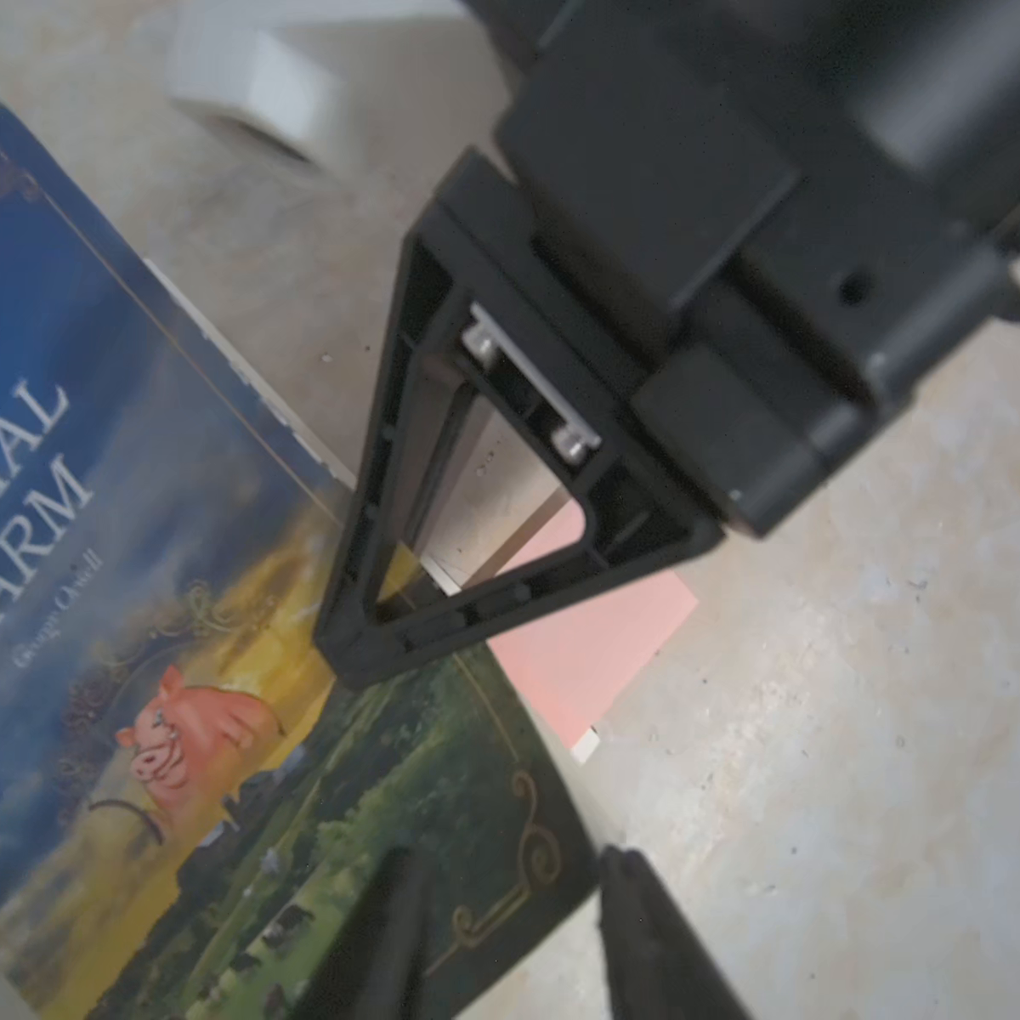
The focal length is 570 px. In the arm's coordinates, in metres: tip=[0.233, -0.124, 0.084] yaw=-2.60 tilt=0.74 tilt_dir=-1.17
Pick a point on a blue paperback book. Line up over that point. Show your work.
Blue paperback book: at (14, 564)
Spot straight below the gripper: (487, 847)
Error right in the picture ≈ -0.108 m
Error up in the picture ≈ 0.051 m
Picture right, in the arm's axes = (cos(yaw), sin(yaw)) = (cos(-2.60), sin(-2.60)) = (-0.857, -0.516)
Picture up, in the arm's axes = (-sin(yaw), cos(yaw)) = (0.516, -0.857)
Move = error right · picture right + error up · picture up = -0.108 · (-0.857, -0.516) + 0.051 · (0.516, -0.857) = (0.119, 0.012) m
Goal = tip + move = (0.233, -0.124) + (0.119, 0.012) = (0.352, -0.112) m
Distance to move = √(0.119² + 0.012²) = 0.120 m
Lined up before moving (within 0.02 m)? 0.120 ≥ 0.02, so no
